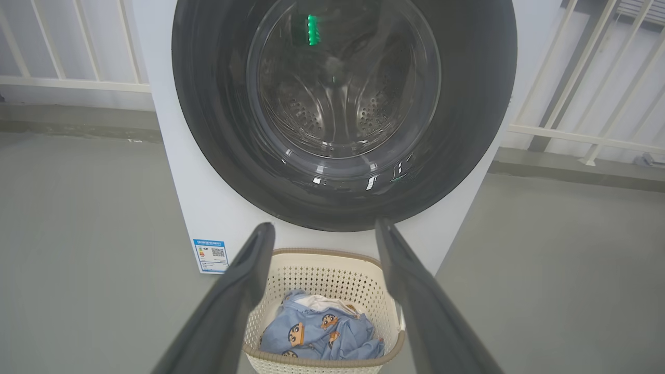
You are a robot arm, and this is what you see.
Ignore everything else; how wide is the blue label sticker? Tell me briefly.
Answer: Roughly 65 millimeters.
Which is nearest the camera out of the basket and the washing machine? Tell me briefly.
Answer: The washing machine is nearer.
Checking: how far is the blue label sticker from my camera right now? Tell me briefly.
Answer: The depth is 535 millimeters.
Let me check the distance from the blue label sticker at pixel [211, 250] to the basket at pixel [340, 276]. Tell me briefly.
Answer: Just about 277 millimeters.
